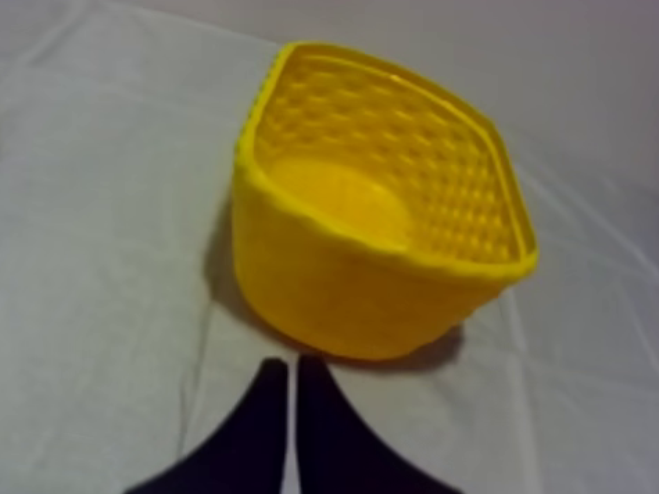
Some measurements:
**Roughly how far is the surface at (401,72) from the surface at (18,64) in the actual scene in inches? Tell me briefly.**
Just about 13.9 inches.

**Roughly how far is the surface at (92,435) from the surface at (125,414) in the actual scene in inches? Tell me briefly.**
Just about 0.9 inches.

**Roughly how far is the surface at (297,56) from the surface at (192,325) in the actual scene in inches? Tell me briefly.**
Just about 8.0 inches.

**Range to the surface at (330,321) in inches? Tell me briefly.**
Looks like 11.5 inches.

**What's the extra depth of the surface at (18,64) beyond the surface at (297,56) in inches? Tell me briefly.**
About 2.2 inches further away.

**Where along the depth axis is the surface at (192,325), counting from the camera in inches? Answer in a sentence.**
I'd estimate 12.2 inches.

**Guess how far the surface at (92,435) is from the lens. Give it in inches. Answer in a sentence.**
It's about 9.5 inches away.

